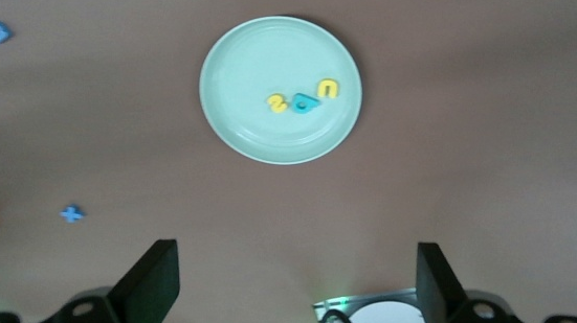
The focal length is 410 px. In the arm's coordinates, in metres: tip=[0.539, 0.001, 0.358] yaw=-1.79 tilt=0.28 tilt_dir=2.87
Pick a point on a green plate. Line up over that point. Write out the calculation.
Green plate: pixel (235, 124)
Where the gripper would land: (320, 40)
Gap right in the image ≈ -0.116 m
Gap up in the image ≈ -0.115 m
Image right, in the arm's axes = (cos(yaw), sin(yaw)) = (cos(-1.79), sin(-1.79)) = (-0.217, -0.976)
Image up, in the arm's axes = (-sin(yaw), cos(yaw)) = (0.976, -0.217)
Move = gap right × image right + gap up × image up = -0.116 × (-0.217, -0.976) + (-0.115) × (0.976, -0.217) = (-0.087, 0.138) m
Target = tip + move = (0.539, 0.001) + (-0.087, 0.138) = (0.452, 0.139) m
Distance to move = √((-0.087)² + 0.138²) = 0.163 m
Lined up before the move (within 0.02 m)? 0.163 ≥ 0.02, so no
